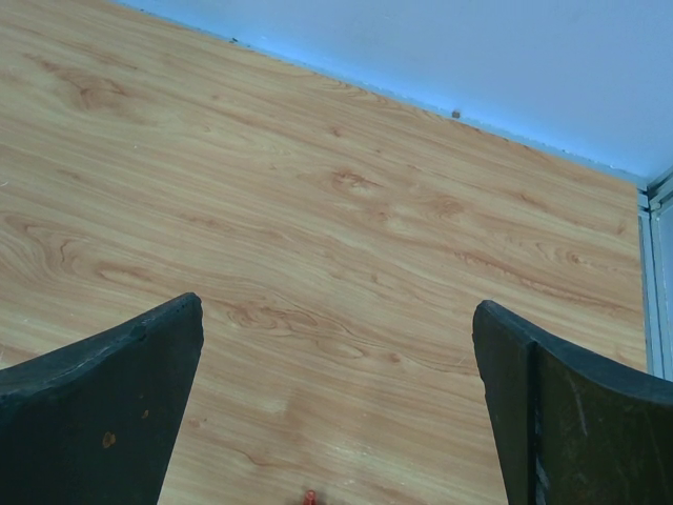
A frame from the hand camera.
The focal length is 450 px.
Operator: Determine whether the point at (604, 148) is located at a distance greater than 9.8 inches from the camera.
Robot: Yes.
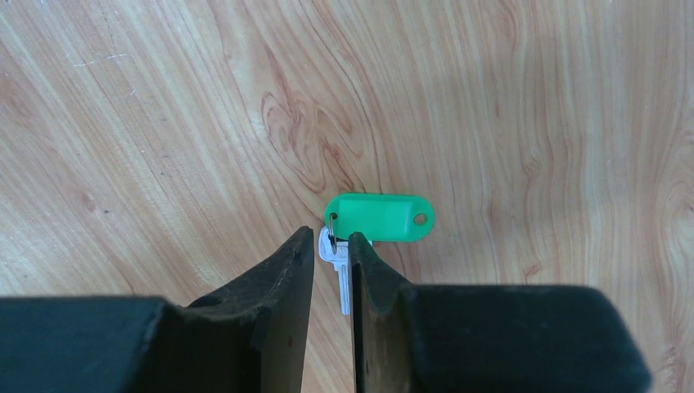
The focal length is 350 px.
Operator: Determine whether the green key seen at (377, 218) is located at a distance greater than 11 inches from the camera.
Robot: No.
